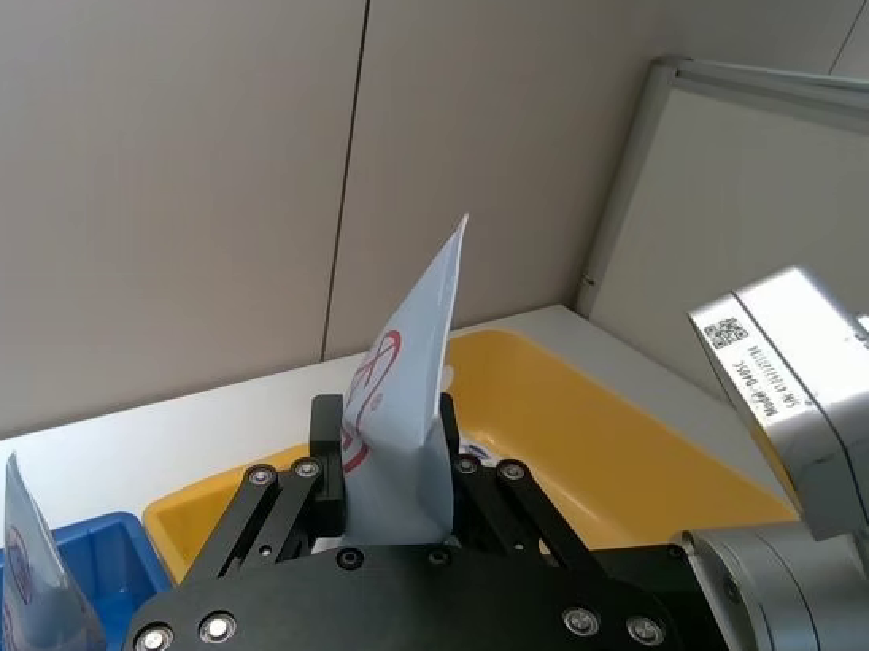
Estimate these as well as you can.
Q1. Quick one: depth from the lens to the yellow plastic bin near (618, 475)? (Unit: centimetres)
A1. 55.8 centimeters.

